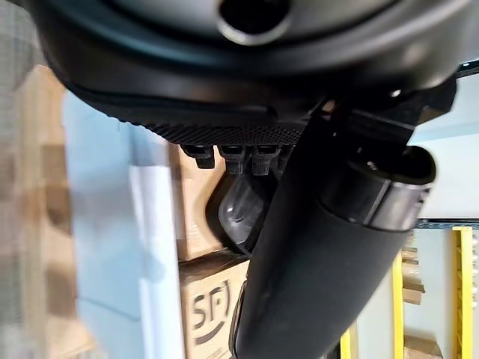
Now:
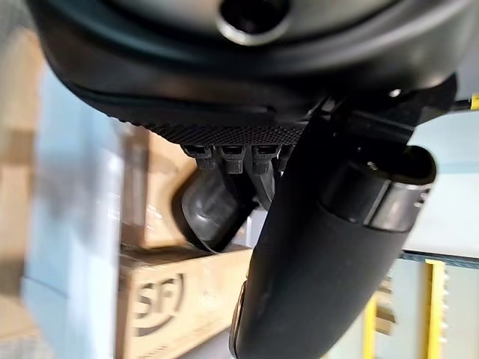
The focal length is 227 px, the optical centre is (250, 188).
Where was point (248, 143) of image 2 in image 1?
on the gripper
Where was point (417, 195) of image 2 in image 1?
on the gripper
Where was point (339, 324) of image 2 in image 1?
on the gripper
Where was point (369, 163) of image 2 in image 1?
on the gripper
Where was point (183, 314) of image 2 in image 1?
hidden
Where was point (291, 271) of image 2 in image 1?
on the gripper
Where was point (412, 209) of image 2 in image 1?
on the gripper
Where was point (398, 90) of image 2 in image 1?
on the gripper
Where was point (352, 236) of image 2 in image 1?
on the gripper
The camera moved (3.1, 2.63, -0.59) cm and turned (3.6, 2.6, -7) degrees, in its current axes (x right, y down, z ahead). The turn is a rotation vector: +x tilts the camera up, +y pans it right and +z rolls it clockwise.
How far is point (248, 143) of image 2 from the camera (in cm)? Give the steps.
Same point in image 1: it moves with the camera, so can't triangulate
Estimated depth ≈ 9.8 cm
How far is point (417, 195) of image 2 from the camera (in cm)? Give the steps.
Same point in image 1: it moves with the camera, so can't triangulate
Estimated depth ≈ 5.1 cm
